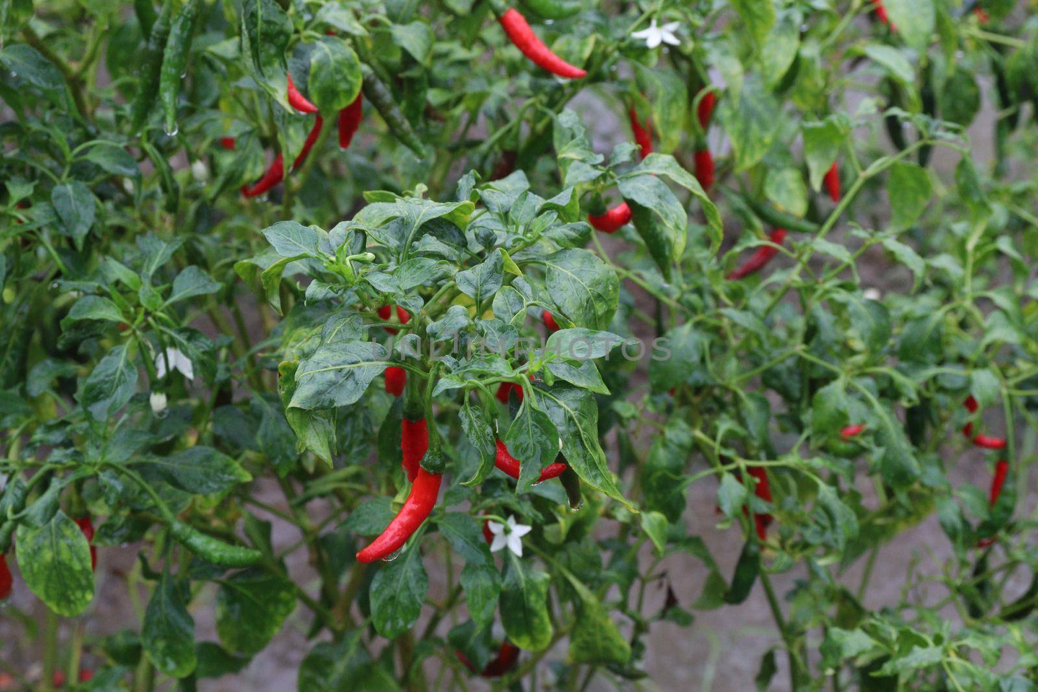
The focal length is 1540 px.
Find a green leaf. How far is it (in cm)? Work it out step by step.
Position in the image: (56, 563)
Endpoints: (39, 526), (78, 614)
Span in the image = √((78 - 39)² + (614 - 526)²) = 96 px
Real span ≈ 5.9 cm
Depth = focal length · real span / span in the image = 1540 · 5.9 / 96 = 94.6 cm
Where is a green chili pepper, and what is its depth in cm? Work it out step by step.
Position in the image: (213, 547)
Endpoints: (169, 529), (254, 563)
Span in the image = √((254 - 169)² + (563 - 529)²) = 92 px
Real span ≈ 5.8 cm
Depth = focal length · real span / span in the image = 1540 · 5.8 / 92 = 97.1 cm
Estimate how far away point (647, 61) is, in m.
1.119
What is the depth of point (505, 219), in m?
0.858
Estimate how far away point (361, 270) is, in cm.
81.6
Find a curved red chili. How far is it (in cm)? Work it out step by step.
Position in the image: (406, 517)
Endpoints: (371, 561), (439, 474)
Span in the image = √((439 - 371)² + (561 - 474)²) = 110 px
Real span ≈ 6.2 cm
Depth = focal length · real span / span in the image = 1540 · 6.2 / 110 = 86.8 cm
